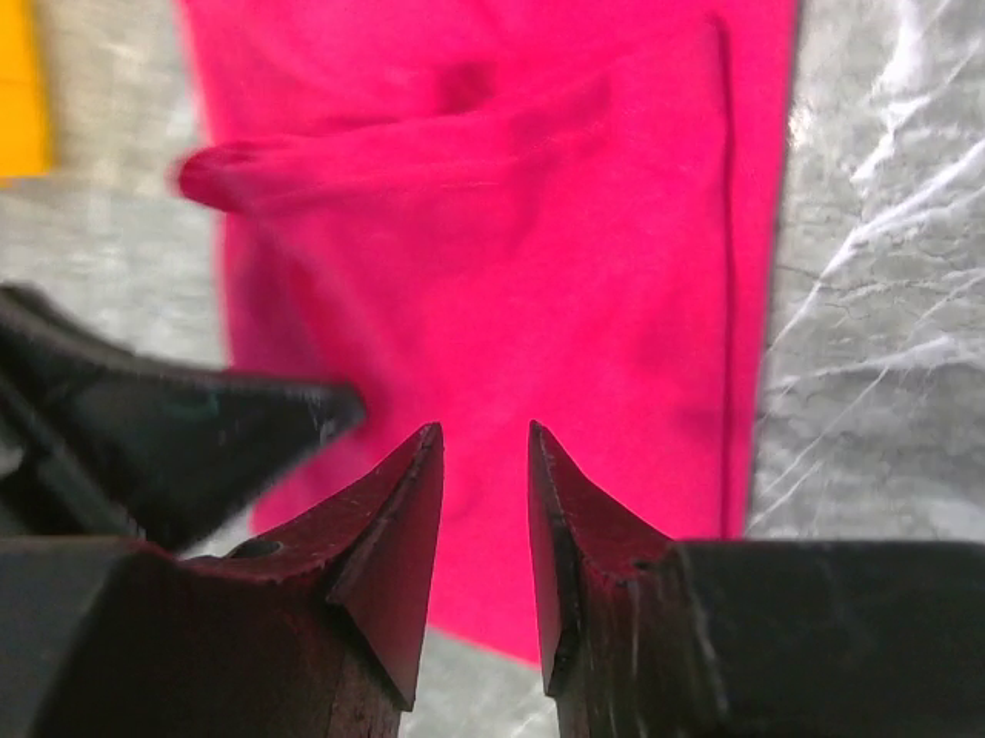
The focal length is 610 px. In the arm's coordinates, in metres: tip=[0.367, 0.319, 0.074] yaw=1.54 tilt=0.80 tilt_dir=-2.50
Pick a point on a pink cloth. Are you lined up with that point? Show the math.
Pink cloth: at (539, 231)
Spot straight below the gripper: (581, 383)
Error right in the image ≈ -0.016 m
Error up in the image ≈ 0.048 m
Image right, in the arm's axes = (cos(yaw), sin(yaw)) = (cos(1.54), sin(1.54)) = (0.031, 1.000)
Image up, in the arm's axes = (-sin(yaw), cos(yaw)) = (-1.000, 0.031)
Move = error right × image right + error up × image up = -0.016 × (0.031, 1.000) + 0.048 × (-1.000, 0.031) = (-0.048, -0.015) m
New position = tip + move = (0.367, 0.319) + (-0.048, -0.015) = (0.319, 0.304) m
Distance to move = √((-0.048)² + (-0.015)²) = 0.050 m
Lined up (within 0.02 m)? 0.050 ≥ 0.02, so no
